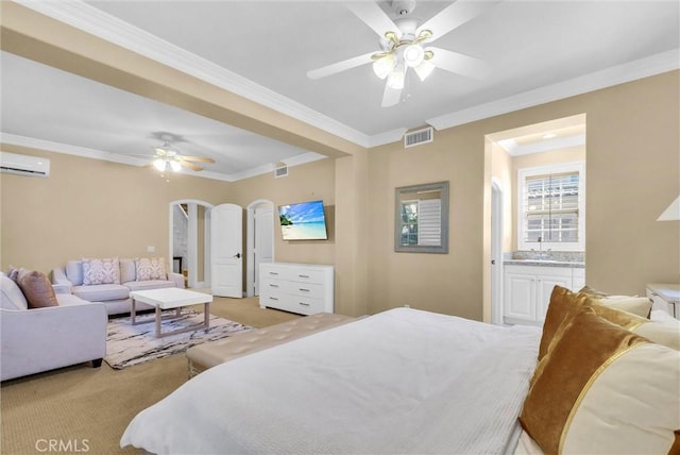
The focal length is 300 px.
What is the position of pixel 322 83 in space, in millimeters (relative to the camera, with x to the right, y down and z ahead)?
(-172, -1417, 2959)

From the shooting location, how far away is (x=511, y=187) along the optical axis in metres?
4.71

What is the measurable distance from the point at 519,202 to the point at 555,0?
3282 millimetres

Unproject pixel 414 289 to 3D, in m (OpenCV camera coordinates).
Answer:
(1.00, 0.83, 4.02)

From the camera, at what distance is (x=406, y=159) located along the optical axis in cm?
416

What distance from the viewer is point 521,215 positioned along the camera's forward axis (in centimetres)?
471

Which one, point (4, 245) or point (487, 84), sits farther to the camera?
point (4, 245)

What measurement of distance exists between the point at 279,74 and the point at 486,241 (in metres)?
2.86

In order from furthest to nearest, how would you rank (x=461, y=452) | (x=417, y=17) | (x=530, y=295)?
(x=530, y=295) → (x=417, y=17) → (x=461, y=452)

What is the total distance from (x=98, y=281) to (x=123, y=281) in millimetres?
374

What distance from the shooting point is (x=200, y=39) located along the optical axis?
2.33m

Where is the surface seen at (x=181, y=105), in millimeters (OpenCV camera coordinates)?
(-1475, -1130, 2793)

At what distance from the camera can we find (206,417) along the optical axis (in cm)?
104

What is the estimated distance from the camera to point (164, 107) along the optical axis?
3.49 meters

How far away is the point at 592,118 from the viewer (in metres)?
2.83

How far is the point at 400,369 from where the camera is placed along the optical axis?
1304mm

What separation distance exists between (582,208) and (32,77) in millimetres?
6589

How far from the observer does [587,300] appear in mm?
1212

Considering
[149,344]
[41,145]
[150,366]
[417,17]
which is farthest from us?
[41,145]

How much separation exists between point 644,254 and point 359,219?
3.01 m

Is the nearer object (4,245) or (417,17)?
(417,17)

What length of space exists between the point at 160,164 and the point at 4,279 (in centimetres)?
243

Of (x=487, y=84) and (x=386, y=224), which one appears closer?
(x=487, y=84)
